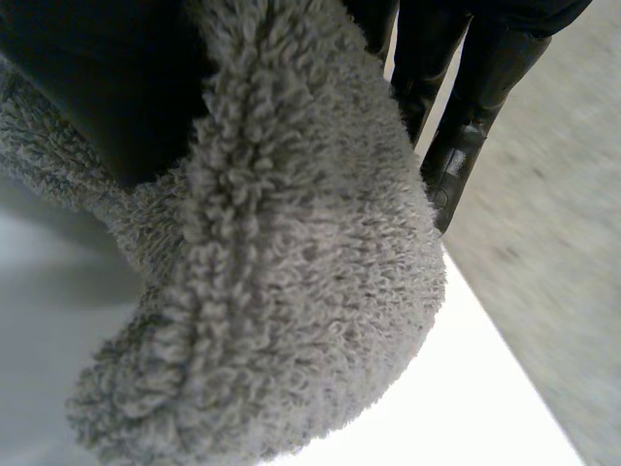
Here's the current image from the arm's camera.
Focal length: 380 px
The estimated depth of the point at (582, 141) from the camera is 51.6 cm.
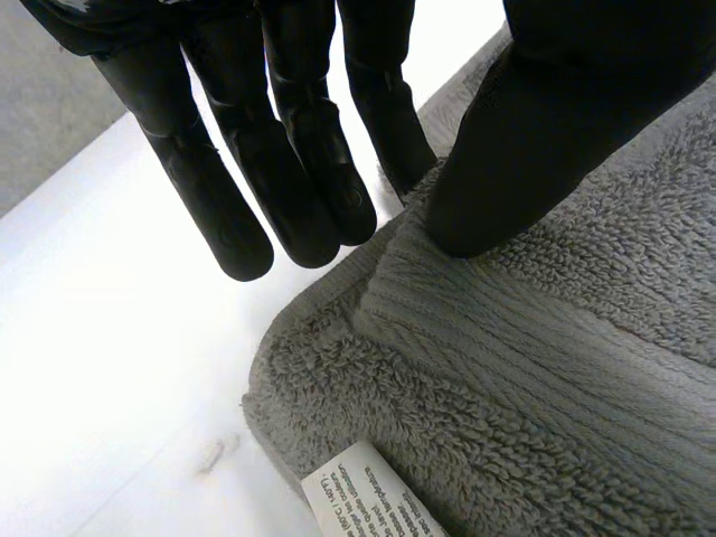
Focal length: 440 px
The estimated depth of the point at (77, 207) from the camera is 47.8 cm.
